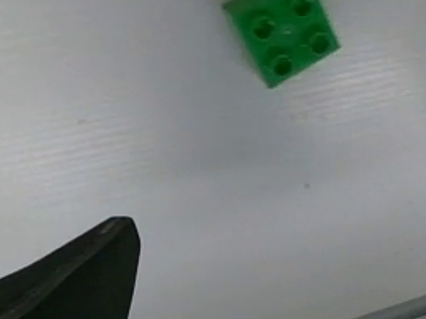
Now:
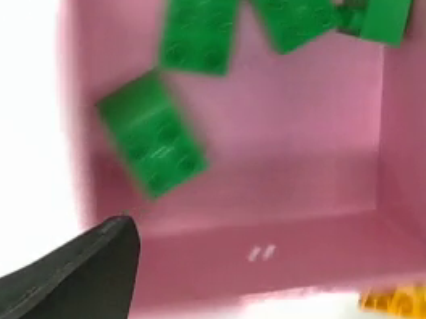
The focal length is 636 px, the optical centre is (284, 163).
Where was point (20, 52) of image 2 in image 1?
out of view
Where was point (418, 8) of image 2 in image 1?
out of view
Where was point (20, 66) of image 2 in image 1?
out of view
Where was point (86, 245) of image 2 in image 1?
on the gripper
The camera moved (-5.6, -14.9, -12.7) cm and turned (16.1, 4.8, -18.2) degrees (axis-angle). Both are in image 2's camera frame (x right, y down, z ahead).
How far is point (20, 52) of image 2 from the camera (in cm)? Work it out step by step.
Match in image 1: out of view, so can't triangulate
Estimated depth ≈ 27.2 cm
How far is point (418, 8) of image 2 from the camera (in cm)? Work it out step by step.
Match in image 1: out of view, so can't triangulate
Estimated depth ≈ 27.5 cm
